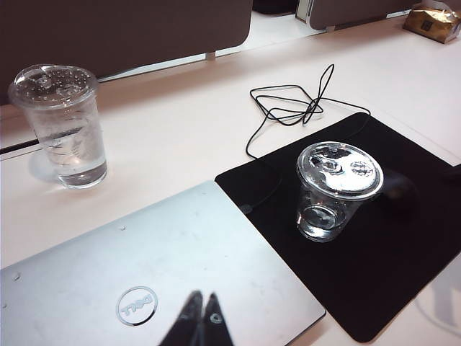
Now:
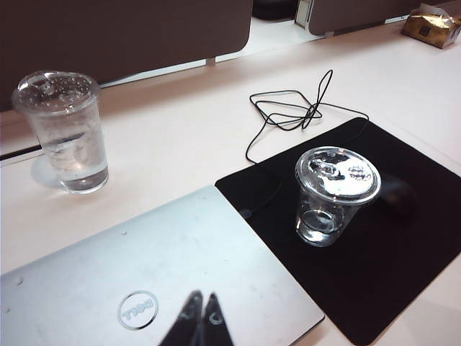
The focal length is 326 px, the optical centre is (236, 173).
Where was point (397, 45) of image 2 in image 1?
[398, 39]
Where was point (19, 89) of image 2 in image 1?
[16, 82]
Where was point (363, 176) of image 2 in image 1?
[365, 172]
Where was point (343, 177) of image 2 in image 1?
[345, 173]
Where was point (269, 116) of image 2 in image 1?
[269, 111]
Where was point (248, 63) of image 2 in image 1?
[249, 57]
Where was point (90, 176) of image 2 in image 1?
[88, 170]
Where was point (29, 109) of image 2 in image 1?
[26, 103]
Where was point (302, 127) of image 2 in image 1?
[303, 122]
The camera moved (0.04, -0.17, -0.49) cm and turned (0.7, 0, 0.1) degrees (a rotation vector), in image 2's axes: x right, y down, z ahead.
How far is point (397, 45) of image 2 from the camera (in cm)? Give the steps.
Same point in image 1: (398, 39)
Lens distortion: small
Without the rotation = (398, 39) rotated by (-0.7, 0, -0.1) degrees = (397, 43)
Disparity in y = 43 - 45 = -2 px, too small to triangulate
Estimated depth: about 97.0 cm
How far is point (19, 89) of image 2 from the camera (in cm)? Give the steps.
Same point in image 1: (16, 82)
Lens distortion: small
Without the rotation = (16, 82) rotated by (-0.7, 0, -0.1) degrees = (17, 87)
Disparity in x = 17 - 19 = -2 px, too small to triangulate
Estimated depth: about 37.7 cm
